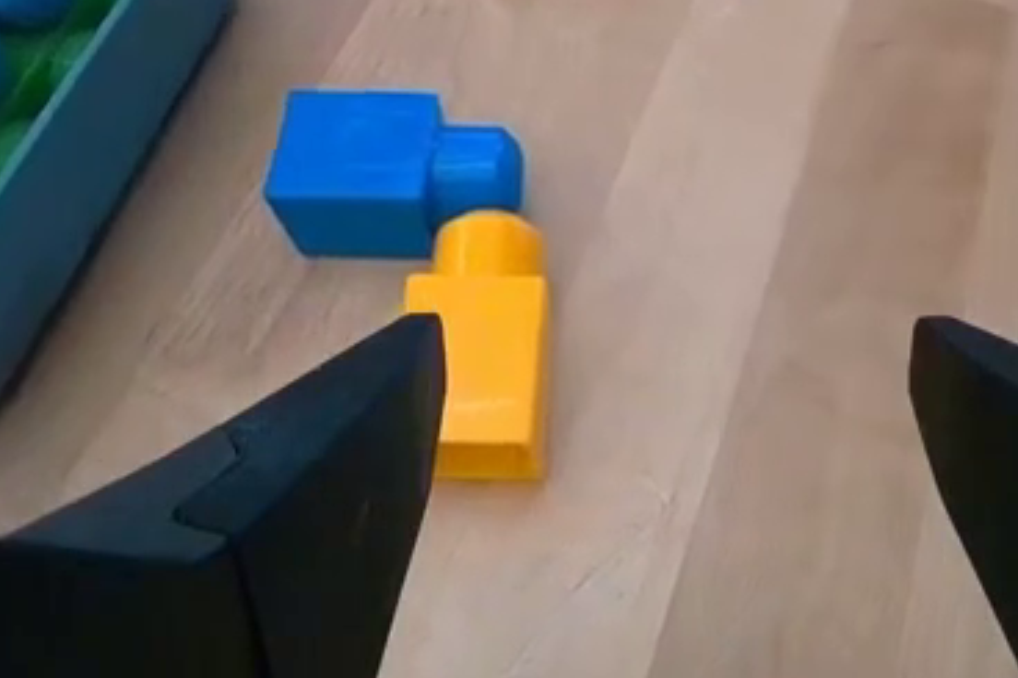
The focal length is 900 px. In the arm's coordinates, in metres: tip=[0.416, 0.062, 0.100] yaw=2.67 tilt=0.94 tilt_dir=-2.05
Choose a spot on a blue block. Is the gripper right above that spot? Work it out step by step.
Blue block: at (380, 172)
Going straight down, the gripper lands at: (642, 564)
Offset right in the picture ~ -0.061 m
Offset up in the picture ~ 0.081 m
Picture right, in the arm's axes = (cos(yaw), sin(yaw)) = (cos(2.67), sin(2.67)) = (-0.891, 0.454)
Picture up, in the arm's axes = (-sin(yaw), cos(yaw)) = (-0.454, -0.891)
Move = offset right * picture right + offset up * picture up = -0.061 * (-0.891, 0.454) + 0.081 * (-0.454, -0.891) = (0.018, -0.100) m
New position = tip + move = (0.416, 0.062) + (0.018, -0.100) = (0.434, -0.038) m
Distance to move = sqrt(0.018**2 + (-0.100)**2) = 0.102 m
Lined up (within 0.02 m)? 0.102 >= 0.02, so no
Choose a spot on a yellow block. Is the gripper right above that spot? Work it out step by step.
Yellow block: at (485, 289)
Going straight down, the gripper lands at: (642, 564)
Offset right in the picture ~ -0.033 m
Offset up in the picture ~ 0.050 m
Picture right, in the arm's axes = (cos(yaw), sin(yaw)) = (cos(2.67), sin(2.67)) = (-0.891, 0.454)
Picture up, in the arm's axes = (-sin(yaw), cos(yaw)) = (-0.454, -0.891)
Move = offset right * picture right + offset up * picture up = -0.033 * (-0.891, 0.454) + 0.050 * (-0.454, -0.891) = (0.007, -0.060) m
New position = tip + move = (0.416, 0.062) + (0.007, -0.060) = (0.423, 0.002) m
Distance to move = sqrt(0.007**2 + (-0.060)**2) = 0.060 m
Lined up (within 0.02 m)? 0.060 >= 0.02, so no
